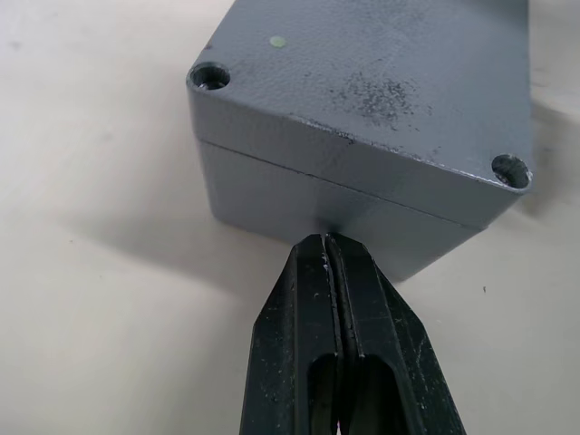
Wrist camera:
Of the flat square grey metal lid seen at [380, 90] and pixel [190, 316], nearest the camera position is the flat square grey metal lid seen at [380, 90].
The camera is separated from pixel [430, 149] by 3 in.
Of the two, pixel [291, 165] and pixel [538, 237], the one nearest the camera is pixel [291, 165].
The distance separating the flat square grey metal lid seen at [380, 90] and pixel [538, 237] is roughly 4 in.
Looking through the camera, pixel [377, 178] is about 3 in away.
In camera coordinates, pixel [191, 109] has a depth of 3 in.
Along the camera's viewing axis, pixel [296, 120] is 3 in out.
